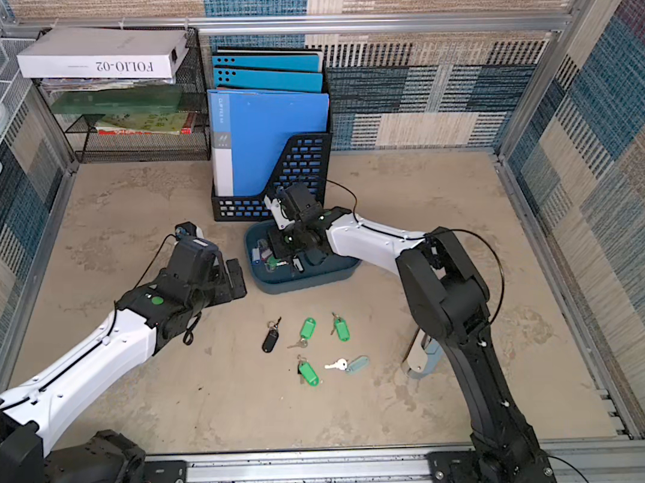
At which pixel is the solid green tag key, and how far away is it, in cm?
(306, 372), 86.6 cm
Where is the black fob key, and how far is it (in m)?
(270, 340), 0.913 m
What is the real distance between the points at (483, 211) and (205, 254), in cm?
77.3
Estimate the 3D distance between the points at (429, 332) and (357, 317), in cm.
32.1
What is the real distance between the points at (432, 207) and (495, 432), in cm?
58.0
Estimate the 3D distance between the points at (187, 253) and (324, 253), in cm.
26.0
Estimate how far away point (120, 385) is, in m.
0.86
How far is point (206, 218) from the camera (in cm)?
109.3
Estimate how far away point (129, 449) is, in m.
0.66
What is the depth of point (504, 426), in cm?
63.8
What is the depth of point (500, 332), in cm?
92.5
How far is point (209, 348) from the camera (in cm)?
89.9
